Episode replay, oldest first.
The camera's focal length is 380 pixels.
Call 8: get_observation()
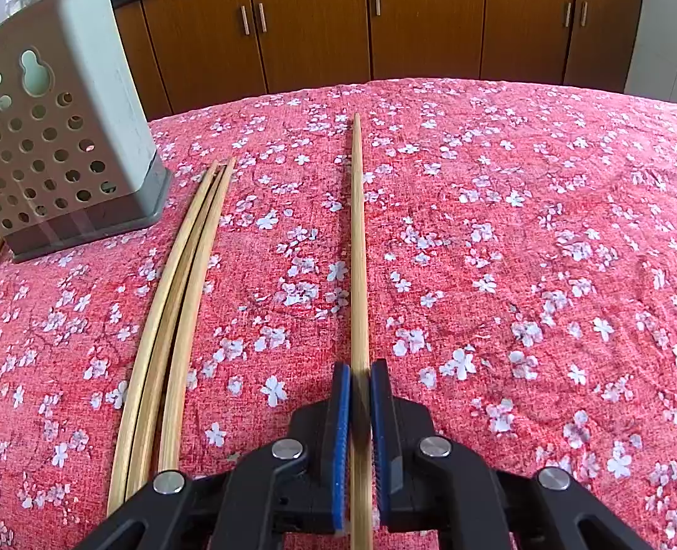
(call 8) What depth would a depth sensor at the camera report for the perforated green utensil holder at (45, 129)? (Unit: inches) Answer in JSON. {"estimate_in": 5.4}
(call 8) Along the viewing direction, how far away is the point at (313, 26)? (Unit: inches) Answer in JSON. {"estimate_in": 42.0}
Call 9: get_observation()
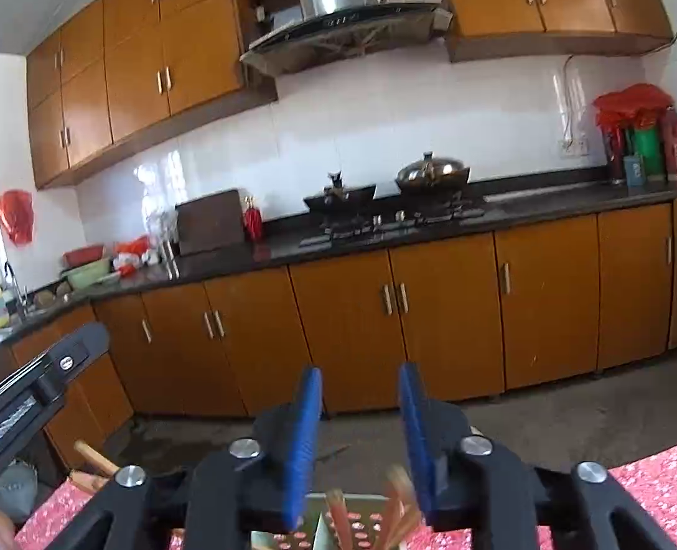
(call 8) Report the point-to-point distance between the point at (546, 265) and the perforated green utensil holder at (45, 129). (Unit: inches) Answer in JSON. {"estimate_in": 9.7}
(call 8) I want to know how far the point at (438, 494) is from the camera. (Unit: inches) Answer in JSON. {"estimate_in": 2.5}
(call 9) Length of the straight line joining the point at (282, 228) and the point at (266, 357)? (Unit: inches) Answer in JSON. {"estimate_in": 27.5}
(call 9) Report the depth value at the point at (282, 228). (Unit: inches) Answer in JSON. {"estimate_in": 76.1}
